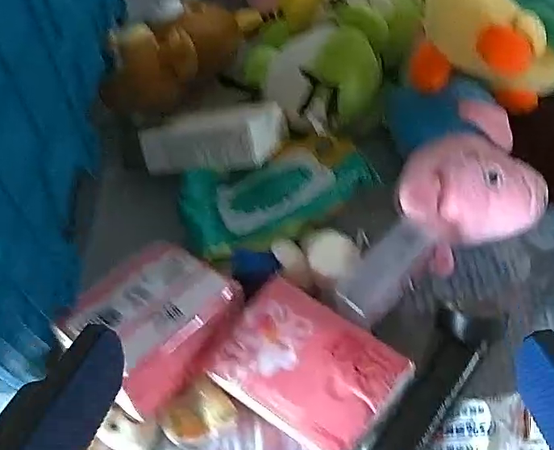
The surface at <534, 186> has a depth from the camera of 335 millimeters.
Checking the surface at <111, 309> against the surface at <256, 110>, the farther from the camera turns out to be the surface at <256, 110>.
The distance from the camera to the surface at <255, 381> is 300 millimeters.
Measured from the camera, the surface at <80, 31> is 362 millimeters away.
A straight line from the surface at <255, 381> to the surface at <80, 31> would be 300 millimeters long.
